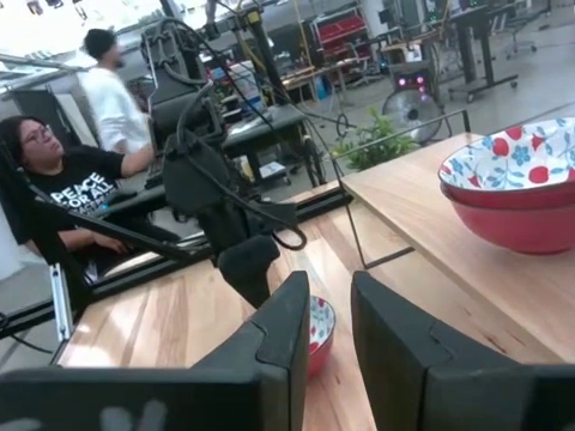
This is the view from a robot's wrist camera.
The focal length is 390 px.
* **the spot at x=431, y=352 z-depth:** 6.2 cm
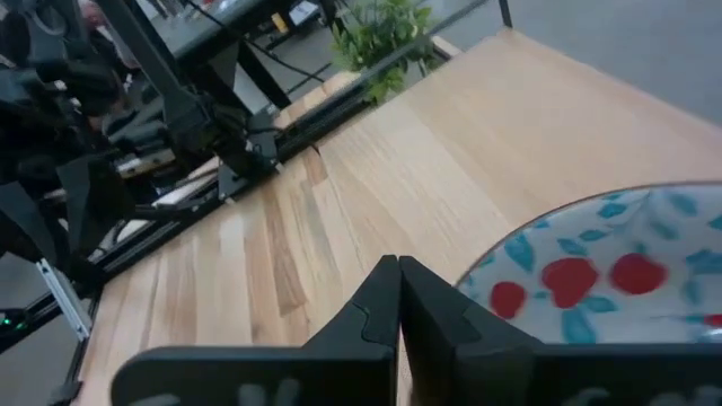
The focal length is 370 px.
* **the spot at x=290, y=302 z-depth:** 44.3 cm
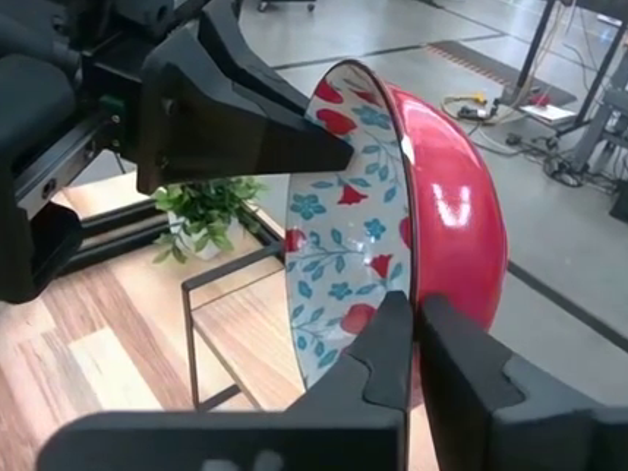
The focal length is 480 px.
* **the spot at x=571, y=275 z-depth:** 210.4 cm
